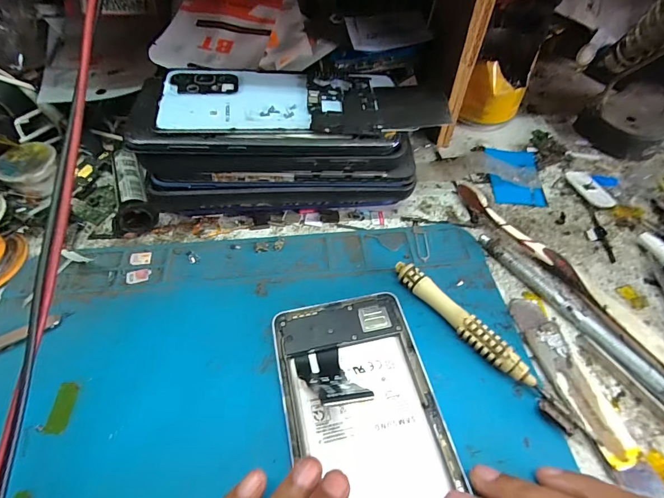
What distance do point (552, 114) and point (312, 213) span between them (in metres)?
0.254

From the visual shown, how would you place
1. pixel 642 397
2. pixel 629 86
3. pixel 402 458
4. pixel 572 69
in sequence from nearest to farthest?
pixel 402 458 < pixel 642 397 < pixel 629 86 < pixel 572 69

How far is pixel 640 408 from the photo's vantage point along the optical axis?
0.190 m

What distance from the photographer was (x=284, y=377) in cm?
18.8

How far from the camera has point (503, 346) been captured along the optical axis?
0.195 metres

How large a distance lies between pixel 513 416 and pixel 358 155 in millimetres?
162

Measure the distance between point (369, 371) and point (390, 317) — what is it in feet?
0.111

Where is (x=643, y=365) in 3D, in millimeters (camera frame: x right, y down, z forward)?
(164, 61, 196)

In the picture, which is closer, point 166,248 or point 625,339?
point 625,339

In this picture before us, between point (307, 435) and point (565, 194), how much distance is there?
0.256 meters

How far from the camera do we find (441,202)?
0.915ft

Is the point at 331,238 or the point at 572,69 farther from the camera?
the point at 572,69

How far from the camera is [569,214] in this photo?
0.272 metres

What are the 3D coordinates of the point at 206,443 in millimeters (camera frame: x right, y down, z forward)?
(-60, 92, 177)

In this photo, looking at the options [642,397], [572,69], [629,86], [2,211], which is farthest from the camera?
[572,69]

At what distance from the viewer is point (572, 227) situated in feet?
0.872

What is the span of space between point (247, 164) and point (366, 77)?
0.108 m

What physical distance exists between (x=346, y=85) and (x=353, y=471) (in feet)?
0.730

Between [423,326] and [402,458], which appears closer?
[402,458]

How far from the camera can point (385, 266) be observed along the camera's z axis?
0.240 m

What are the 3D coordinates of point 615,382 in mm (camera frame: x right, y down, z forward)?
(151, 71, 198)

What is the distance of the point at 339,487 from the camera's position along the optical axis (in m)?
0.153

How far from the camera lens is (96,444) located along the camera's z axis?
6.95 inches
